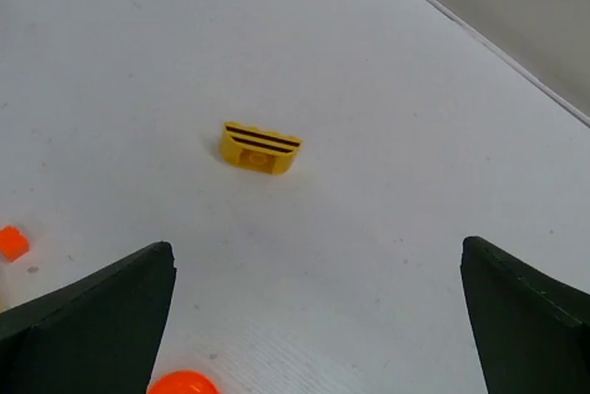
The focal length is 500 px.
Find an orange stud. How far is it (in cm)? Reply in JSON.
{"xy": [9, 239], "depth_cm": 31.1}
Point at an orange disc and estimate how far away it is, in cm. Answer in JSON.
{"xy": [188, 389], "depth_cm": 30.2}
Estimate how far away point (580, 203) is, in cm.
51.3
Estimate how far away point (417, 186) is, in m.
0.453
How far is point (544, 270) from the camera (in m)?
0.455
